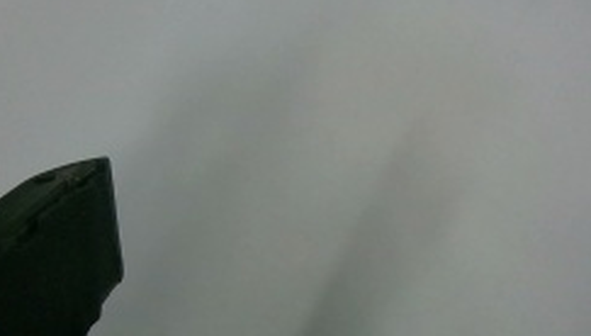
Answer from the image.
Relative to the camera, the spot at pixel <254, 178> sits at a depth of 22.6 cm.
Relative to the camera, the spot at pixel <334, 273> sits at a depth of 21.2 cm.
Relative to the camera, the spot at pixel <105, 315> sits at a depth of 21.1 cm.
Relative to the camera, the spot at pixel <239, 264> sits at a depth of 21.5 cm.
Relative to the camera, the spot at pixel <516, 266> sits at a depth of 20.9 cm.
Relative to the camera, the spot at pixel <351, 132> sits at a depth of 23.1 cm.
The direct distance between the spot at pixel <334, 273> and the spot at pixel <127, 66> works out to 13.3 cm.
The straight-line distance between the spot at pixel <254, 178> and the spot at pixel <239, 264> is 3.6 cm.
